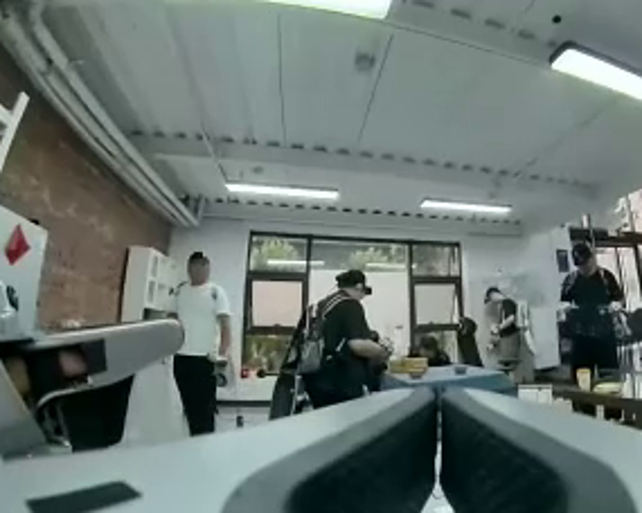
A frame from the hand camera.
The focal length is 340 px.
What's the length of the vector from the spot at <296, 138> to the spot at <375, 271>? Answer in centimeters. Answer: Around 268.7 cm.
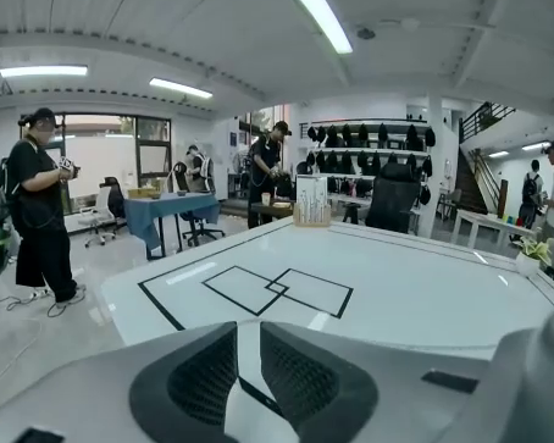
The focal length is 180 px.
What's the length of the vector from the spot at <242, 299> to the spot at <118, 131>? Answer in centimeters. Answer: Around 509.4 cm.
